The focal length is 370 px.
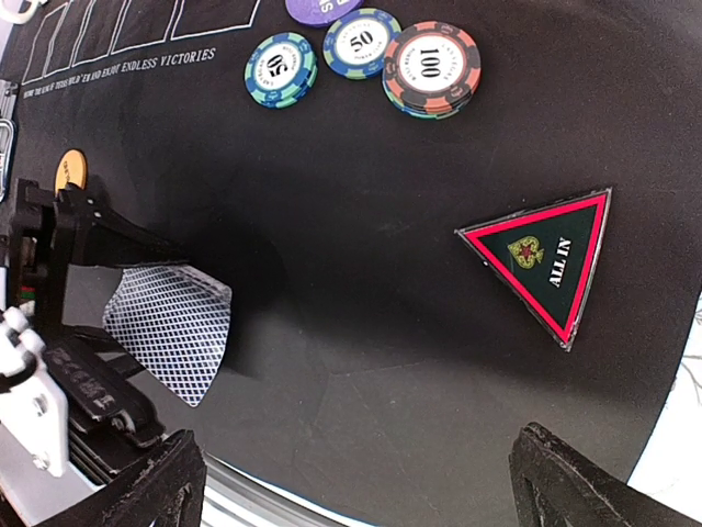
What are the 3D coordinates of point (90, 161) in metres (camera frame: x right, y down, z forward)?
(-0.204, -0.077, 0.234)

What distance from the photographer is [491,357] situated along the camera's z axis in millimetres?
148

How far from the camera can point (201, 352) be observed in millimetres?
174

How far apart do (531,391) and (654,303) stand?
0.219ft

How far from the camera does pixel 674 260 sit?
118 millimetres

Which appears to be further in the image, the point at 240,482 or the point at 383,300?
the point at 240,482

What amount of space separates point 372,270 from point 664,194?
135mm

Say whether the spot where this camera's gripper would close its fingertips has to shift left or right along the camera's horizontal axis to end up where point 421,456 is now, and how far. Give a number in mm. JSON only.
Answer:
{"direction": "right", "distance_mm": 31}

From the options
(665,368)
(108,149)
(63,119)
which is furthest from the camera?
(63,119)

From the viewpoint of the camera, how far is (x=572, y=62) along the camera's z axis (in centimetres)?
12.8

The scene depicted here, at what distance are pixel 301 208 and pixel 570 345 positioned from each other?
0.13 m

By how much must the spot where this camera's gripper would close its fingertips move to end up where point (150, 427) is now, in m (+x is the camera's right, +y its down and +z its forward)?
(-0.063, -0.002, 0.002)

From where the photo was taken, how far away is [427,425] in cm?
15.8

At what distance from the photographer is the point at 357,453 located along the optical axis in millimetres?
170

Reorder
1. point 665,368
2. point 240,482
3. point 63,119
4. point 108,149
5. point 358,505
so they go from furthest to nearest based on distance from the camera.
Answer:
1. point 63,119
2. point 108,149
3. point 240,482
4. point 358,505
5. point 665,368

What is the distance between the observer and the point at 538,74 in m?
0.13

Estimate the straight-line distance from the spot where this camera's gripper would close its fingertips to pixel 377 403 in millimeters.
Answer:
74

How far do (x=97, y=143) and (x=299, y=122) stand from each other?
18.2 centimetres

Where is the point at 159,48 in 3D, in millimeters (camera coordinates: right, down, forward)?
(-134, -147, 206)

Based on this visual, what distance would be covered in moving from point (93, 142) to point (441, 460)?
1.037ft

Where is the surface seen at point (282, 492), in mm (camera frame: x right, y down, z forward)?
(-41, 135, 187)

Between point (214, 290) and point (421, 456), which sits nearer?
point (421, 456)

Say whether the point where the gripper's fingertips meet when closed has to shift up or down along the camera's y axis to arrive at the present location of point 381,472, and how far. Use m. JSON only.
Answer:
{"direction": "down", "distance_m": 0.053}

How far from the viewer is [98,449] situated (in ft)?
0.26

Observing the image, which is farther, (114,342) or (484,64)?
(114,342)

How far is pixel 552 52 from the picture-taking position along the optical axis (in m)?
0.13

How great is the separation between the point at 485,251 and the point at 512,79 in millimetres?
77
